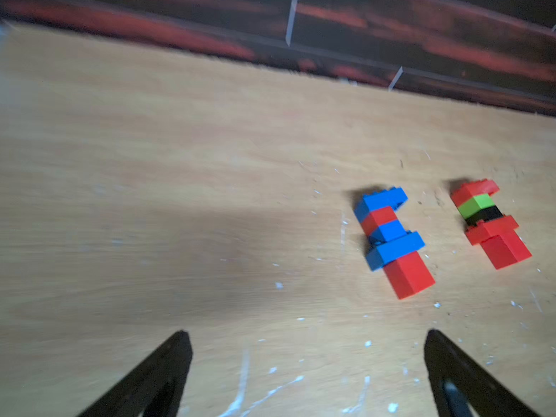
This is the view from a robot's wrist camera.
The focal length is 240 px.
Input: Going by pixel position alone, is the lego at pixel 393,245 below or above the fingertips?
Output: above
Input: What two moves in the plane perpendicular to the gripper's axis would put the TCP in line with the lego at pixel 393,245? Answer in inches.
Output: 4.1 inches to the right / 3.0 inches down
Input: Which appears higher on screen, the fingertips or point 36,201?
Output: point 36,201
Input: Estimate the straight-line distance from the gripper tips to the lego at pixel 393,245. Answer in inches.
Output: 8.3 inches
